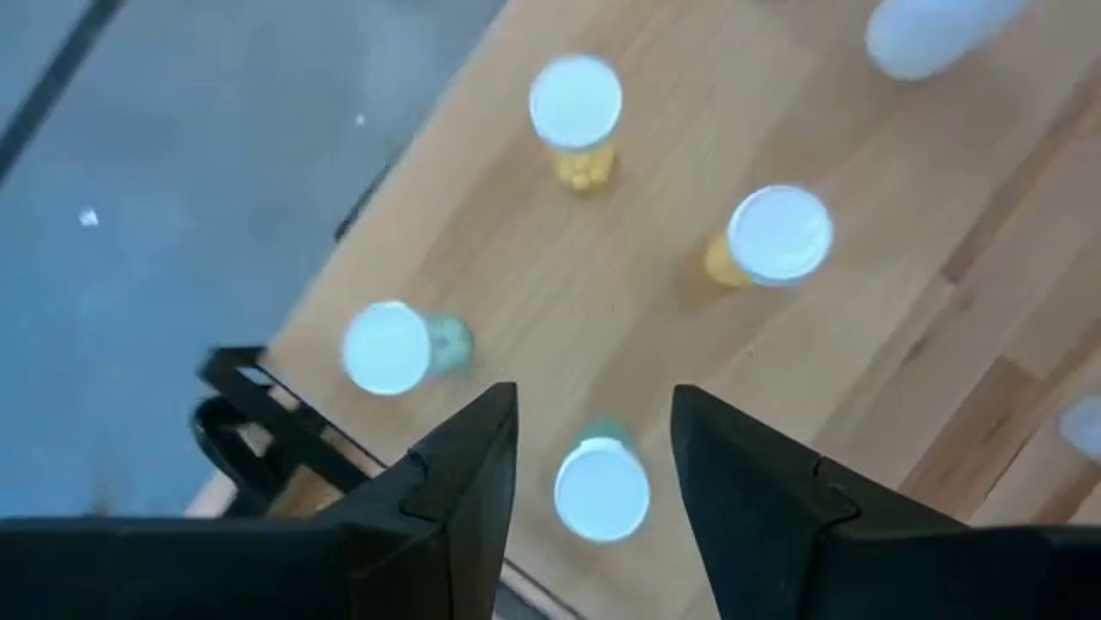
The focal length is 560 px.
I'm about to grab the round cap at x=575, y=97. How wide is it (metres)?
Approximately 0.026 metres.

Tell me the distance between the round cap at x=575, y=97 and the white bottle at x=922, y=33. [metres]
Around 0.125 metres, point to point.

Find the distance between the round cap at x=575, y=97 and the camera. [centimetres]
I'd estimate 15.8 centimetres.

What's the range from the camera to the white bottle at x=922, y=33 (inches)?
7.3 inches or so.

